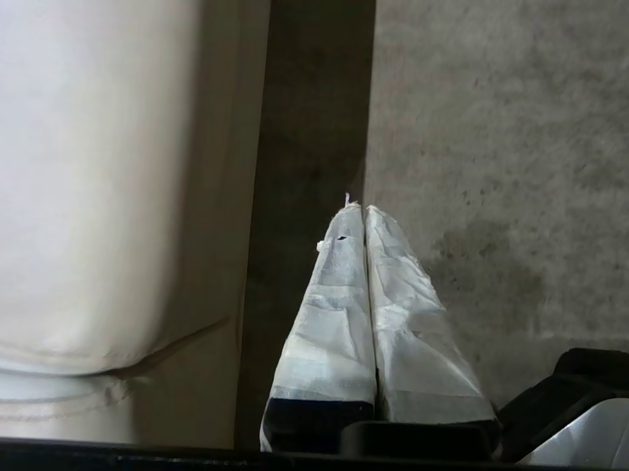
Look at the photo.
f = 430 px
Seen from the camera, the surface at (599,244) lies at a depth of 0.595 m.
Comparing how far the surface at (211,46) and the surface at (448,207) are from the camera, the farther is the surface at (448,207).
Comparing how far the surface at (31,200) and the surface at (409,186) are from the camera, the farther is the surface at (409,186).
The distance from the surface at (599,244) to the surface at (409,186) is 0.282 m.
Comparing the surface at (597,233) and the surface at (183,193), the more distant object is the surface at (597,233).
